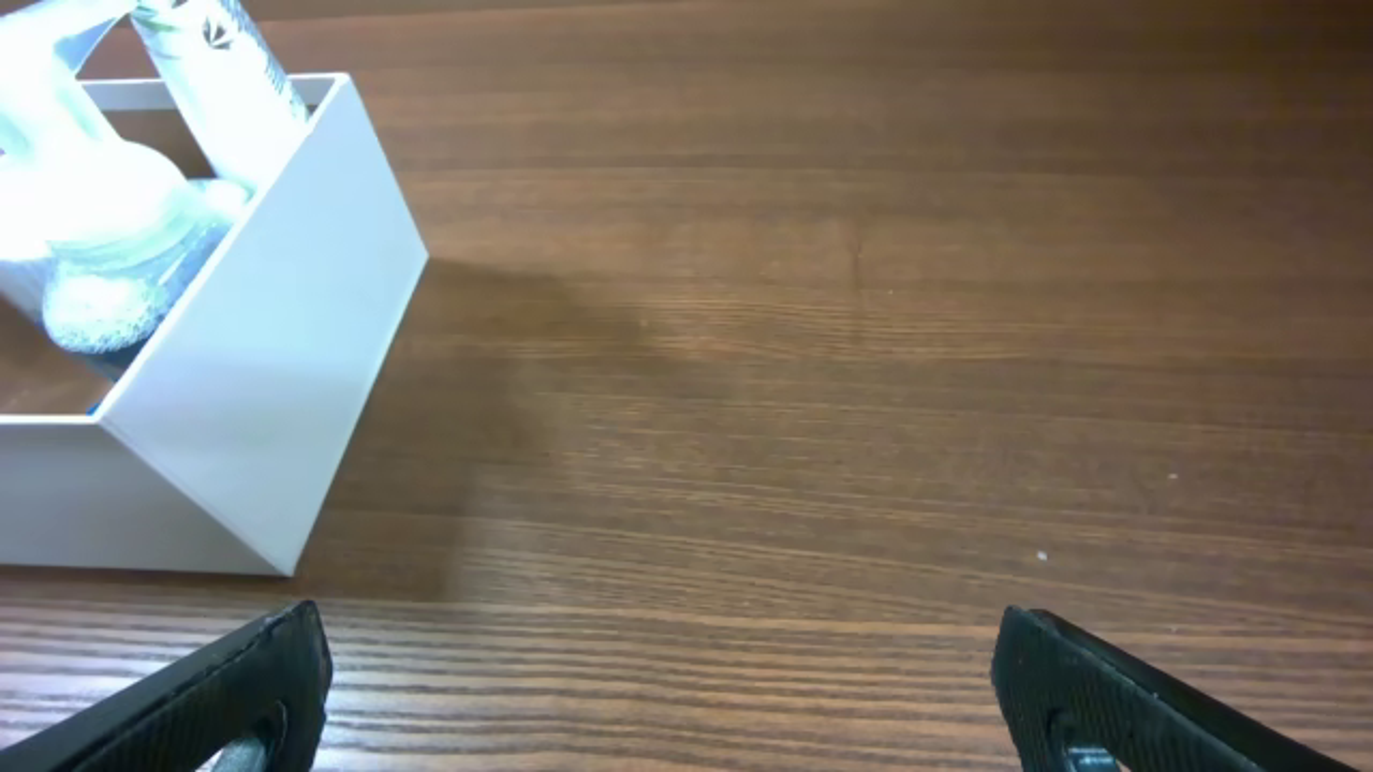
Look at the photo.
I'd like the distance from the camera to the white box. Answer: 9.0 in.
